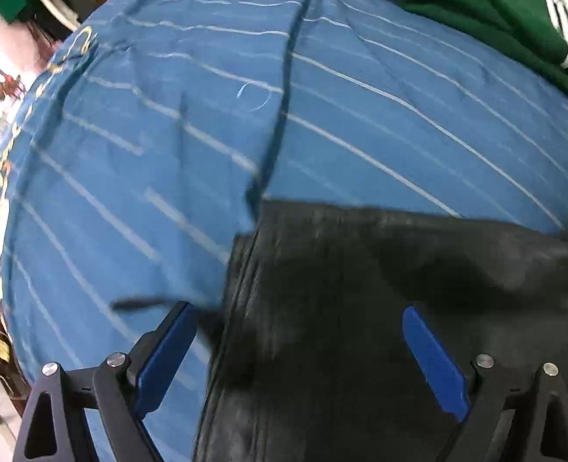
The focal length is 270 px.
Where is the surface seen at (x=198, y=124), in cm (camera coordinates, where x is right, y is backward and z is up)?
(-6.8, -19.2, 8.3)

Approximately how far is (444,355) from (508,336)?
119mm

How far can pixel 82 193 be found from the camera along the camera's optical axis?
0.195 metres

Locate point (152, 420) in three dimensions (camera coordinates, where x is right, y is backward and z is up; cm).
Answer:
(-10.0, -14.5, -14.1)

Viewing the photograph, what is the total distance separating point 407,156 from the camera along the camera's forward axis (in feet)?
0.549

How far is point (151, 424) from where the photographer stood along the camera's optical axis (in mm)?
145

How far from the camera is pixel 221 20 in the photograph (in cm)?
22.5

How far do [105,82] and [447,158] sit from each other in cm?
36.0

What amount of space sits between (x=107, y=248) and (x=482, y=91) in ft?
1.153

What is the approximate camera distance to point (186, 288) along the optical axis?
162 mm

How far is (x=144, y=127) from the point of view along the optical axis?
199 mm

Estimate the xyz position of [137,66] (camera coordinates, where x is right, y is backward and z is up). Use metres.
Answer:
(-0.166, -0.225, 0.181)

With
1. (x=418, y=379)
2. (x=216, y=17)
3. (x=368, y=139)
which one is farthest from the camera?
(x=216, y=17)

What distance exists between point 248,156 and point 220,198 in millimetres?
35

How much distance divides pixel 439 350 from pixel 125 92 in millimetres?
319

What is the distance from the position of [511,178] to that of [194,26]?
351 mm

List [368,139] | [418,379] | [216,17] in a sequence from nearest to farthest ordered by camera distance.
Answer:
1. [418,379]
2. [368,139]
3. [216,17]

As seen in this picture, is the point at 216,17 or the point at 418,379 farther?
the point at 216,17

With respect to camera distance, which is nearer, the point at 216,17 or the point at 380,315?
the point at 380,315

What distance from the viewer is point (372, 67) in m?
0.190

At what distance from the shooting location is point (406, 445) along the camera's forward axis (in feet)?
0.361

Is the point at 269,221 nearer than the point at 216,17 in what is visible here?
Yes

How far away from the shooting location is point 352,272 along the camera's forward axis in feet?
0.492
